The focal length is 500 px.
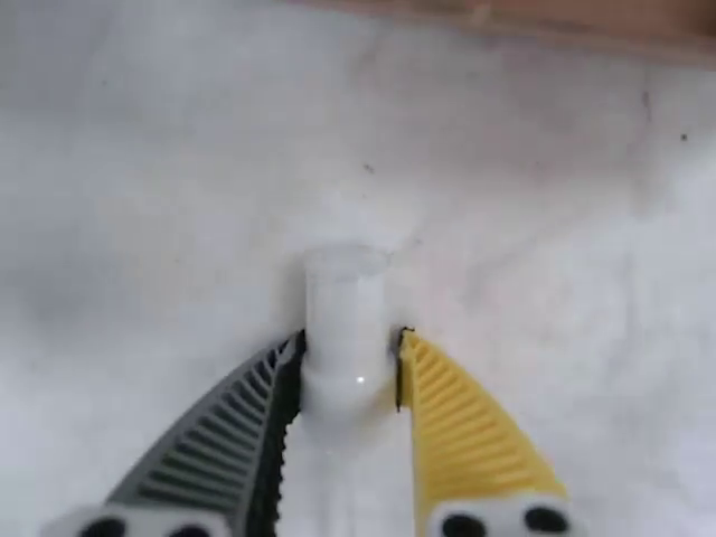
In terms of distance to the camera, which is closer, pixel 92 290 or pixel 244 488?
pixel 244 488

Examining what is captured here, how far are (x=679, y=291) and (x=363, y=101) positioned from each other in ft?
0.336

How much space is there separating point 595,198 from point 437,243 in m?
0.043

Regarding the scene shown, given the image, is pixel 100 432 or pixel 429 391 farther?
pixel 100 432

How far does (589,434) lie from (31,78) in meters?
0.189

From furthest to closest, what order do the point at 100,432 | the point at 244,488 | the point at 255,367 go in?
1. the point at 100,432
2. the point at 255,367
3. the point at 244,488

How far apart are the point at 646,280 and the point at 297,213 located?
9.9 cm

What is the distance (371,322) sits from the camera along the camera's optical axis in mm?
119

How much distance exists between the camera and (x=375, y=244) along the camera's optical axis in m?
0.141

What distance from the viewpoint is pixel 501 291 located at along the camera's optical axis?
0.144m

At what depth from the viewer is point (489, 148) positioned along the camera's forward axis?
5.16 inches

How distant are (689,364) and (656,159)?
0.209ft

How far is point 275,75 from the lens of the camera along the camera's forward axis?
5.04 inches

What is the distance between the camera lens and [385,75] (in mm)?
127

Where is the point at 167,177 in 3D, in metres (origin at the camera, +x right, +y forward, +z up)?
(-0.052, 0.137, 0.025)

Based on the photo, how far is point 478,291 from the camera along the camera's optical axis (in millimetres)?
145

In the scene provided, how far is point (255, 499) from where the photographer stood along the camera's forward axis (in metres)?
0.084

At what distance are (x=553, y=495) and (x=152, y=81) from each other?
0.421 ft

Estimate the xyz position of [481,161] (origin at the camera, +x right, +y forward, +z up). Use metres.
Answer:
(0.032, 0.132, 0.028)

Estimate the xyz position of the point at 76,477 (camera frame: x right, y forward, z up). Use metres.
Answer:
(-0.098, 0.175, -0.072)

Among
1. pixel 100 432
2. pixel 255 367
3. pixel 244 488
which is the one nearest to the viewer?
pixel 244 488

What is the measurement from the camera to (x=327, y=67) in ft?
0.416

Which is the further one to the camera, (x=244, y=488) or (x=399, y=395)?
(x=399, y=395)
